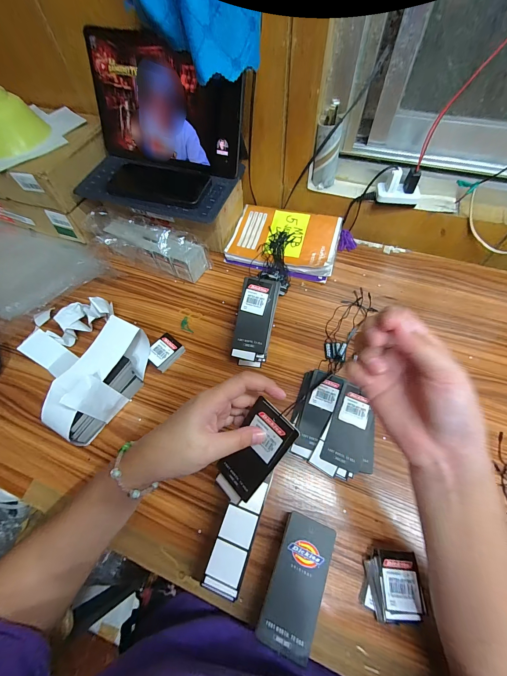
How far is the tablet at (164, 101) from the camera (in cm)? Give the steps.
Edges: (93, 87), (244, 87)
Real size ≈ 25.1 cm
Size in the image = 244 − 93 = 151 px
Focal length ≈ 280 px
Distance = focal length × real size ÷ size in the image = 280 × 25.1 ÷ 151 = 46.5 cm
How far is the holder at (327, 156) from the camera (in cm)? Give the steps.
Edges: (328, 125), (319, 189)
Real size ≈ 11.5 cm
Size in the image = √((328 − 319)² + (189 − 125)²) = 65 px
Distance = focal length × real size ÷ size in the image = 280 × 11.5 ÷ 65 = 49.5 cm
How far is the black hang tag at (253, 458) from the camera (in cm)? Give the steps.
Edges: (293, 425), (235, 503)
Real size ≈ 9.5 cm
Size in the image = √((293 − 235)² + (503 − 425)²) = 97 px
Distance = focal length × real size ÷ size in the image = 280 × 9.5 ÷ 97 = 27.4 cm
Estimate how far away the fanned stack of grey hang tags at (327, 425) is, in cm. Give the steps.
Edges: (334, 375), (334, 478)
Real size ≈ 13.9 cm
Size in the image = 478 − 375 = 103 px
Distance = focal length × real size ÷ size in the image = 280 × 13.9 ÷ 103 = 37.8 cm
